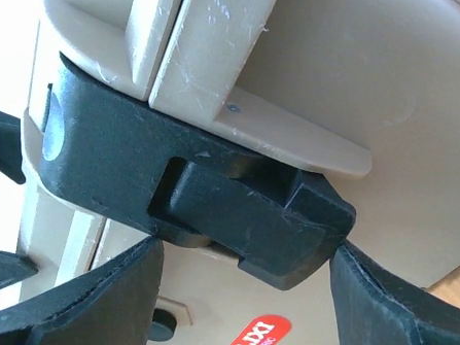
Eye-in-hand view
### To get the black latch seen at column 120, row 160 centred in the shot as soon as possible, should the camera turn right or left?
left

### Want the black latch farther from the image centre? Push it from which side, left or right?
right

